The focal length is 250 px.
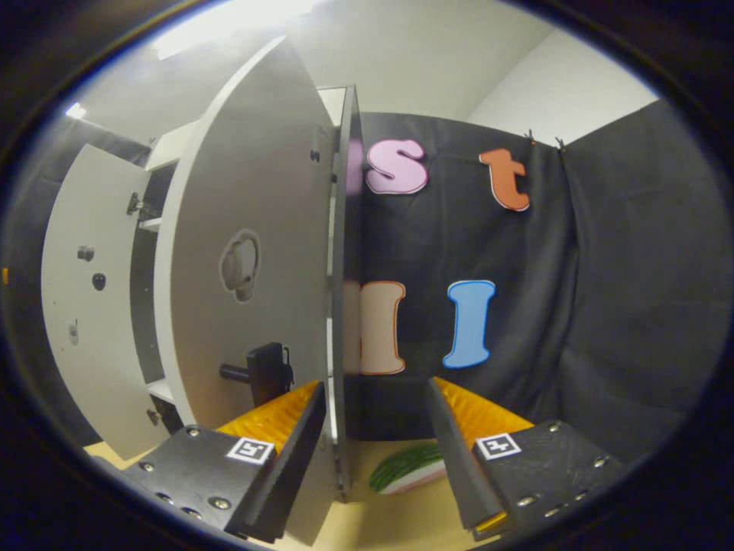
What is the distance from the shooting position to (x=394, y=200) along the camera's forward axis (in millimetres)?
693

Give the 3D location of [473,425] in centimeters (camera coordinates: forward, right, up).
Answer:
(7.9, 4.5, -7.2)

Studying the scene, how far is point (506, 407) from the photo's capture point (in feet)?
2.304

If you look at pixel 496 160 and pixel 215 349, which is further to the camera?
pixel 496 160

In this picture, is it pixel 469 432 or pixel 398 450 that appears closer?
pixel 469 432

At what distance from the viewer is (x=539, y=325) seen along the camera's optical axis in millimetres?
694

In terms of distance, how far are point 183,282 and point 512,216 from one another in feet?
2.853

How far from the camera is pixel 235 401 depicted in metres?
0.108

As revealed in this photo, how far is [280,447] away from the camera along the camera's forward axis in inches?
2.60

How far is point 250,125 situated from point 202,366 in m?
0.169

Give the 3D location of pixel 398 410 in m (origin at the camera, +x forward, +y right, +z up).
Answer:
(0.713, 0.106, -0.520)

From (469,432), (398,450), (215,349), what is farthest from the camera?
(398,450)

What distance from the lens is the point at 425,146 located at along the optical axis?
0.700 m

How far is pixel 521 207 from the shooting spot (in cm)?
70.1

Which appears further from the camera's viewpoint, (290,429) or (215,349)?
(215,349)

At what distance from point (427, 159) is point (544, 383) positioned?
40.83 inches

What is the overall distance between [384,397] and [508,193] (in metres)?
0.885

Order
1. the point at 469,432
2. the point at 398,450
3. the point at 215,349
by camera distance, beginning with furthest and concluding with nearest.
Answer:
the point at 398,450 → the point at 215,349 → the point at 469,432

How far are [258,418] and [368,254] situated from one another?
0.627m

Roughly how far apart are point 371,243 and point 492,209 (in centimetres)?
42.3

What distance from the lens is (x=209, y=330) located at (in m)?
0.100

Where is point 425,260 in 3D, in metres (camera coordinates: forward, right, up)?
(0.697, 0.170, 0.050)

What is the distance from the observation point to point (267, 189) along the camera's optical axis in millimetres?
166
